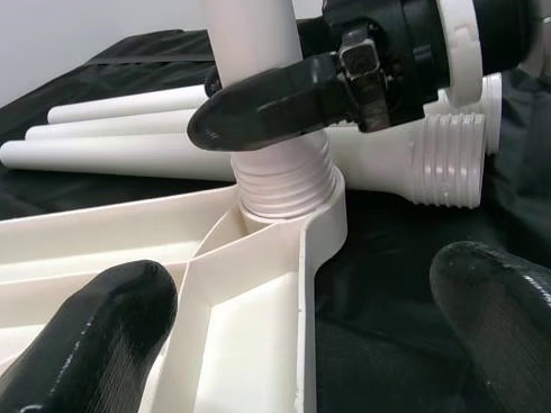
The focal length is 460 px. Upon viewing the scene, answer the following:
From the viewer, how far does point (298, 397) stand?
0.524ft

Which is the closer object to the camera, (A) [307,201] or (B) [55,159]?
(A) [307,201]

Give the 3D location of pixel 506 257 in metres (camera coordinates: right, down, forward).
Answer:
(0.042, 0.009, 0.084)

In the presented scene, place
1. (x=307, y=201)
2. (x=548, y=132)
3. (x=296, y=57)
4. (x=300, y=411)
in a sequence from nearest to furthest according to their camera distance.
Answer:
1. (x=300, y=411)
2. (x=296, y=57)
3. (x=307, y=201)
4. (x=548, y=132)

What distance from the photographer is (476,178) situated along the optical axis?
0.757 ft

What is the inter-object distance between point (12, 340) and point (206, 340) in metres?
0.107

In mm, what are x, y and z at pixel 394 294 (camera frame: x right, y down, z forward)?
(57, 43, 221)

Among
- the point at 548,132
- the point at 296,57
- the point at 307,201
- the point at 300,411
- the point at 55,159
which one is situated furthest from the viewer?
the point at 55,159

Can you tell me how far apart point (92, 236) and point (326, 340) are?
149mm

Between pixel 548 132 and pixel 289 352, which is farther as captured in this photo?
pixel 548 132

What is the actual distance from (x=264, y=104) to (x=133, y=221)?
0.121 meters

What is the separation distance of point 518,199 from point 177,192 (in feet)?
0.698

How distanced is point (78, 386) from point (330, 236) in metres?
0.181

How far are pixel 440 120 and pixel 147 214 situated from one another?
16.6cm

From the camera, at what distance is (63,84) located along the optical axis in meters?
0.561

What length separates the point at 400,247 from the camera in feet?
0.791

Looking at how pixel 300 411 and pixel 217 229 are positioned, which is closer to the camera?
pixel 300 411

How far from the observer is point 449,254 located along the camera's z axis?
0.098 m

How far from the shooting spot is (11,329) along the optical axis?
235mm

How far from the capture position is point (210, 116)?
7.35 inches

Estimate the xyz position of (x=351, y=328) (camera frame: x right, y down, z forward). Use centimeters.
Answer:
(3.5, 5.7, 21.1)

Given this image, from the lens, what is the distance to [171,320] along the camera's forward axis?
3.82 inches

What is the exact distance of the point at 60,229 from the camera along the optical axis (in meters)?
0.261
